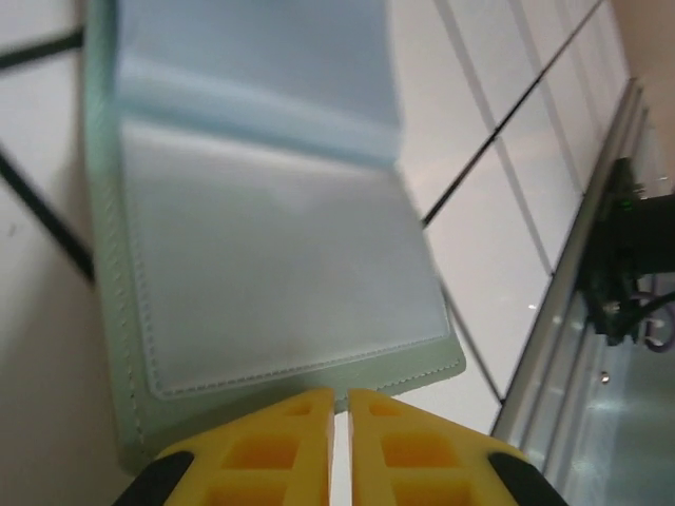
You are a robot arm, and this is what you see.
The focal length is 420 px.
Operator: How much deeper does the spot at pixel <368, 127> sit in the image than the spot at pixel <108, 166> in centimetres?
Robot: Approx. 6.0 centimeters.
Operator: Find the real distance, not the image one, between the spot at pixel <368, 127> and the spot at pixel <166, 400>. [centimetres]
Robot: Approx. 10.8 centimeters.
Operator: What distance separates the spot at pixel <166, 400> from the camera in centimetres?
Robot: Approx. 8.0 centimeters.
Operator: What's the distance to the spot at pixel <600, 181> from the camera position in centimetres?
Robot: Approx. 35.3 centimeters.
